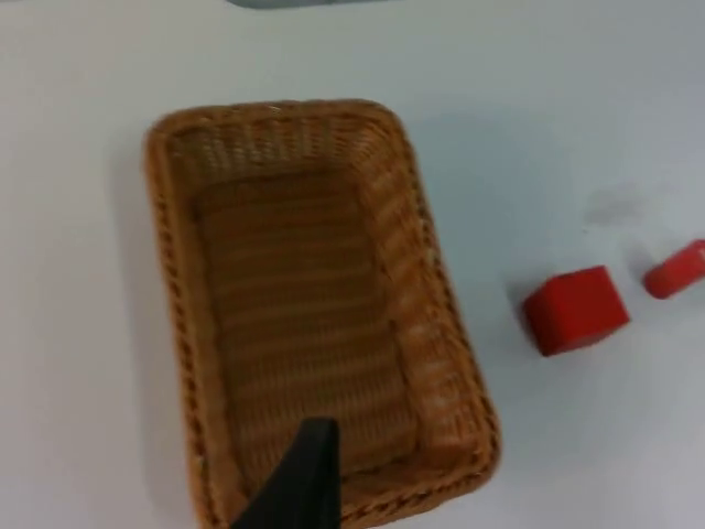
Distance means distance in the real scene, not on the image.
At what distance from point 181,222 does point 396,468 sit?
0.213m

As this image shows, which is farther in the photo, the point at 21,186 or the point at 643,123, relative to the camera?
the point at 643,123

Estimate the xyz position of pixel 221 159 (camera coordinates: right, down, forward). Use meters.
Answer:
(-0.099, -0.087, 0.498)

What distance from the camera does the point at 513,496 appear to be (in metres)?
0.470

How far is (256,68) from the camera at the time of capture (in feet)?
1.906

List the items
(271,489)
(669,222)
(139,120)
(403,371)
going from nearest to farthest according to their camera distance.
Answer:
(271,489)
(403,371)
(139,120)
(669,222)

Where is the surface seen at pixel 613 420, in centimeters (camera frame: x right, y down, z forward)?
(19.3, 10.8, 51.3)

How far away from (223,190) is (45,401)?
189mm

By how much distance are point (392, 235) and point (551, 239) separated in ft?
0.517

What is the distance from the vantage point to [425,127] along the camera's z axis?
0.596 m

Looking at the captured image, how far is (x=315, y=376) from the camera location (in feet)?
1.507

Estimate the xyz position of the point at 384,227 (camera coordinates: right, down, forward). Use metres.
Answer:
(0.021, -0.037, 0.506)

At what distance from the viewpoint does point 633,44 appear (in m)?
0.709

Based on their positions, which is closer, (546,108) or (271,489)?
(271,489)

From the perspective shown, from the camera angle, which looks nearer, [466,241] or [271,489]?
[271,489]

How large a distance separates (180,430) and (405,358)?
15.9cm

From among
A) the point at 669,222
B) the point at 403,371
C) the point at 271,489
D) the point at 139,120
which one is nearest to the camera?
the point at 271,489

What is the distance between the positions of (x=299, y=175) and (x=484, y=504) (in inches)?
10.87

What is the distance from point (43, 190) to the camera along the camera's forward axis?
1.603ft

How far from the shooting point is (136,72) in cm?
55.2

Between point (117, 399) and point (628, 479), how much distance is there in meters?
0.363

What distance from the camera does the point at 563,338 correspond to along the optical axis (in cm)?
48.9

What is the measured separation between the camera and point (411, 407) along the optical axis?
46.7 cm
